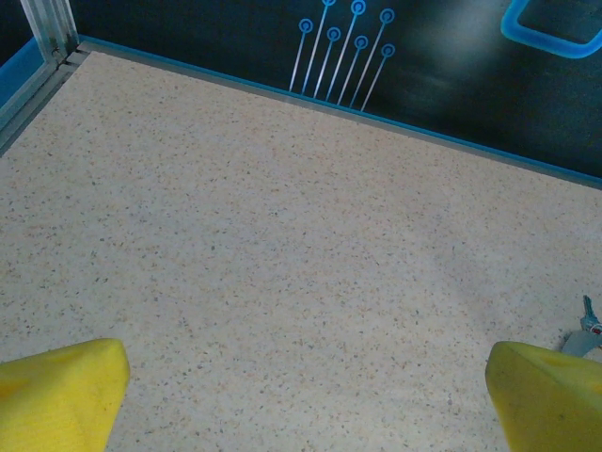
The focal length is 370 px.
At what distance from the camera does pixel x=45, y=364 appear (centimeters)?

7.6 cm.

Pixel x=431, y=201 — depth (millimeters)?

458 mm.

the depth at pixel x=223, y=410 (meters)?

0.278 m.

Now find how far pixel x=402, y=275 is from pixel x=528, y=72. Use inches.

12.9 in.

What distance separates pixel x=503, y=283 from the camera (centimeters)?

41.1 cm.

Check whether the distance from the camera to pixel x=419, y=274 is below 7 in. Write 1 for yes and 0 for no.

0

